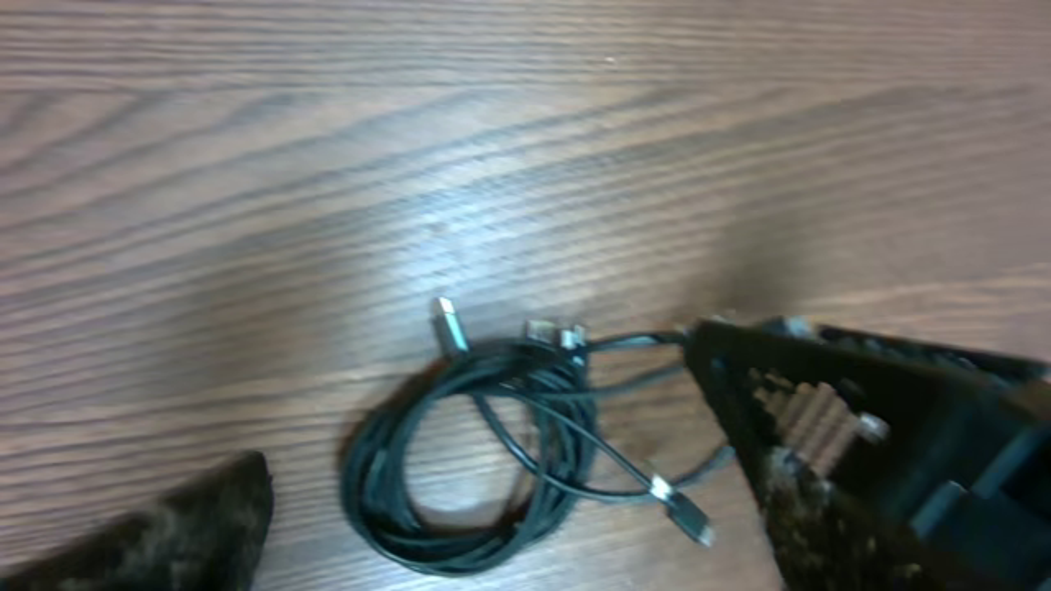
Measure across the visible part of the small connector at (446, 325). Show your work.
Real size ~ 2.6 cm
Opposite edges: (436, 300), (458, 353)
Size in the image = sqrt((458 - 436)**2 + (353 - 300)**2) = 57 px
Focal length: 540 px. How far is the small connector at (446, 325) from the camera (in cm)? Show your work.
Distance = focal length * real size / size in the image = 540 * 2.6 / 57 = 24.6 cm
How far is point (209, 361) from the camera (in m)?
0.217
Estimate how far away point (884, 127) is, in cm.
31.4
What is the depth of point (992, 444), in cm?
11.2
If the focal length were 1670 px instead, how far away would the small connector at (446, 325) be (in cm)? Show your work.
Distance = focal length * real size / size in the image = 1670 * 2.6 / 57 = 76.2 cm
